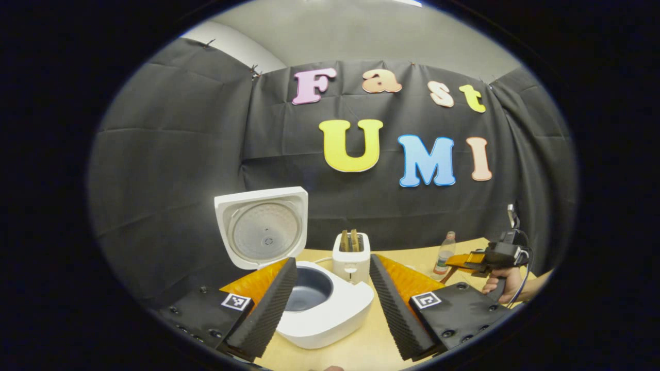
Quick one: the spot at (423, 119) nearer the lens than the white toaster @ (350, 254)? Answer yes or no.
no
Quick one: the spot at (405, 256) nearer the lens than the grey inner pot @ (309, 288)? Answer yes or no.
no
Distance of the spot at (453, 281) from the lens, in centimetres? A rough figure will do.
43 cm
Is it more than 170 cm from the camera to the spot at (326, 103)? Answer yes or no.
no
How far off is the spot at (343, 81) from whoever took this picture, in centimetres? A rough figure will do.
86 cm
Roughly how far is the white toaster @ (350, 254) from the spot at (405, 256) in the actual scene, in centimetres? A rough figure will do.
40 cm
